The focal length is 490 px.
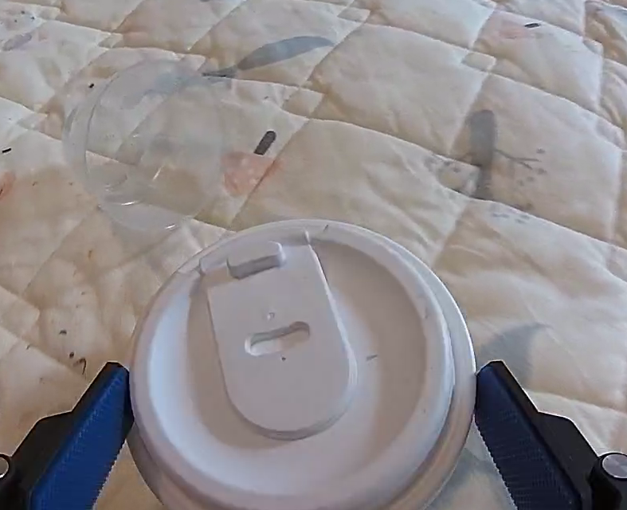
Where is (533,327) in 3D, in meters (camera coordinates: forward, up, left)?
(0.147, -0.024, -0.071)

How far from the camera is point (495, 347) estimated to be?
145 millimetres

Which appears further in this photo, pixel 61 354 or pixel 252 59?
pixel 252 59

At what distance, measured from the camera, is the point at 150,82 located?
0.240 metres

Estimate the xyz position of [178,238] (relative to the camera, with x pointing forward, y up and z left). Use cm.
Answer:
(18.8, 0.6, 5.3)

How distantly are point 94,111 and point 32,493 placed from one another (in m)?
0.216

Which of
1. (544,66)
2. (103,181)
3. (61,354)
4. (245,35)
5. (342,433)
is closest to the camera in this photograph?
(342,433)

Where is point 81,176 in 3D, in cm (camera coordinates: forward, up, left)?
(21.0, 3.6, 10.9)

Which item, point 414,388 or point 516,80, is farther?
point 516,80

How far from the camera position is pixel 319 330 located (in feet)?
0.372

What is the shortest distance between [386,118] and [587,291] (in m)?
0.113

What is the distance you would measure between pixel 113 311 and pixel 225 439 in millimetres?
92

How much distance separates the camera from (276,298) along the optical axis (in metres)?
0.119

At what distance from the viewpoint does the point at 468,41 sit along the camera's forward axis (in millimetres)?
242

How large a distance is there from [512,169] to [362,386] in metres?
0.131

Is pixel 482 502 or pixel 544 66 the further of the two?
pixel 544 66

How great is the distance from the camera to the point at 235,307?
11.9 cm

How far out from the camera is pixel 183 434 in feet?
0.329

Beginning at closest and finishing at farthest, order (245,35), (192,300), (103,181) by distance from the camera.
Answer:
(192,300), (103,181), (245,35)

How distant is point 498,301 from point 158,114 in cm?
17.7

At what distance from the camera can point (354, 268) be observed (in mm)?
122

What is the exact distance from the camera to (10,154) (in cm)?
21.8
